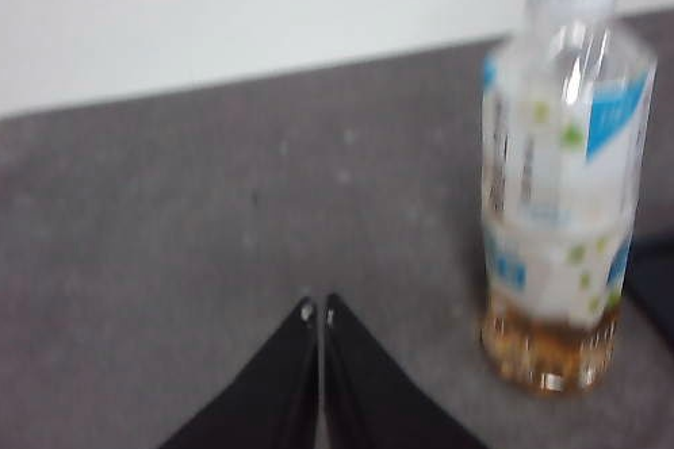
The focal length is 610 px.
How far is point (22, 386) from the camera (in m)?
0.358
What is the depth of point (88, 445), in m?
0.316
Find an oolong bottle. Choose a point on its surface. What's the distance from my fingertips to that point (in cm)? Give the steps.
Where the fingertips would meet: at (326, 314), depth ≈ 12.3 cm
Oolong bottle: at (560, 173), depth ≈ 22.9 cm
Forward = object depth − fingertip depth = 22.9 − 12.3 = 10.6 cm
Right of the fingertips ≈ 8.8 cm
Down from the fingertips ≈ -2.7 cm
Distance = √(forward² + right² + down²) = √(10.6² + 8.8² + (-2.7)²) = 14.0 cm
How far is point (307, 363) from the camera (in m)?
0.096
